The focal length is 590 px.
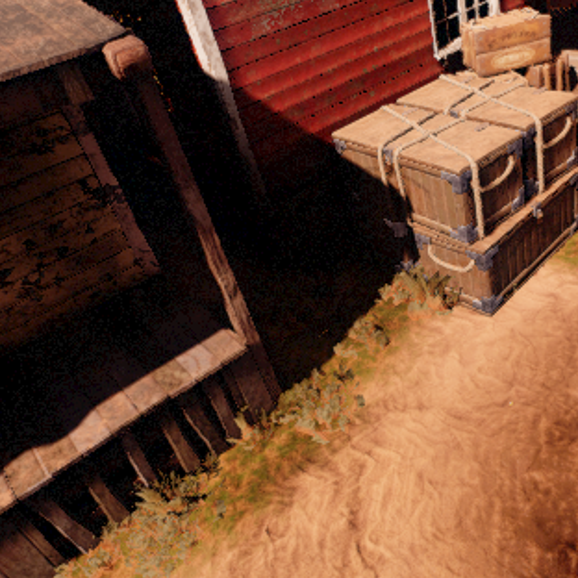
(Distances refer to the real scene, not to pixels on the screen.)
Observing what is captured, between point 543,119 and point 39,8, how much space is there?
4631 millimetres

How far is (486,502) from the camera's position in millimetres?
4608

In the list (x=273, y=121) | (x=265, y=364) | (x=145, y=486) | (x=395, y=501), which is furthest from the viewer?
(x=273, y=121)

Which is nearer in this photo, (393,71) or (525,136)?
(525,136)

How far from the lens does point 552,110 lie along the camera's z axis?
5.98m

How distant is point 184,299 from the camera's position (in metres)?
6.45

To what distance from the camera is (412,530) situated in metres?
4.65

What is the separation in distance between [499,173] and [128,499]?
15.3ft

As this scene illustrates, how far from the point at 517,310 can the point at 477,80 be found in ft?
10.1

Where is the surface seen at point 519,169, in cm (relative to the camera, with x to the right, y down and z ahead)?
(247, -128, 596)

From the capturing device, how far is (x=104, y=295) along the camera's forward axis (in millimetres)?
6816

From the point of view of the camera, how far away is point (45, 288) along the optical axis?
21.2ft

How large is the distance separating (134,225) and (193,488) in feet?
9.12

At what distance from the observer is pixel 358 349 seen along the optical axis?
21.5ft

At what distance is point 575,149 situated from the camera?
6467 mm

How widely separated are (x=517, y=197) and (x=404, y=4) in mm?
3290

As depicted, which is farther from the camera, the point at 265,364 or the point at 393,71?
the point at 393,71

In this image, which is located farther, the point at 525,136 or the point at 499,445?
the point at 525,136

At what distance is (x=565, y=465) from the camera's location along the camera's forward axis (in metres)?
4.63

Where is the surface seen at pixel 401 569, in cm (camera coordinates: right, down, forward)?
(87, 212, 445)

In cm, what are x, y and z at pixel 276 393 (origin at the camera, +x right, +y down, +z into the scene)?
(-7, 104, 610)

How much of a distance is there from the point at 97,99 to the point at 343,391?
7630mm

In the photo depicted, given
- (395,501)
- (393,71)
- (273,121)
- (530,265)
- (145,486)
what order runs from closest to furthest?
1. (395,501)
2. (145,486)
3. (530,265)
4. (273,121)
5. (393,71)
